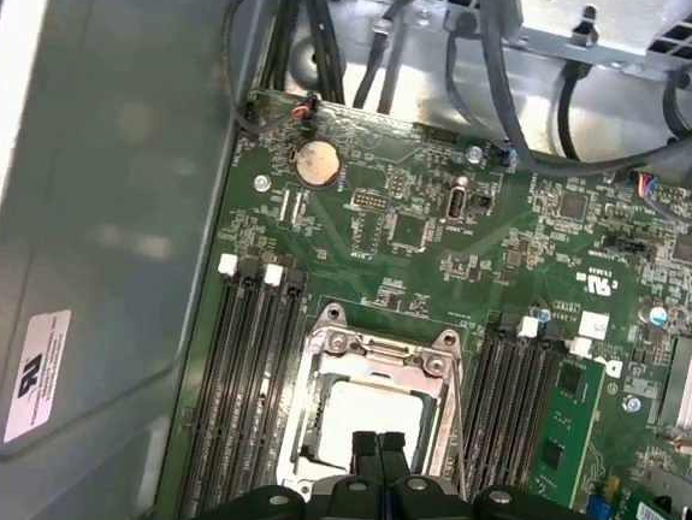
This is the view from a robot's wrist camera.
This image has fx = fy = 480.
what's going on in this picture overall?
it's a view down into an open computer case with a green motherboard inside. there's a processor socket between two banks of memory slots, with cables running along the top. a black gripper is poking in from the bottom edge.
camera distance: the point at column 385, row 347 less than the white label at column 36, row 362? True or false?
False
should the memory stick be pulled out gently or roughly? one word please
gently
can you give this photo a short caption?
A black gripper reaches over a green circuit board inside a metal computer case.
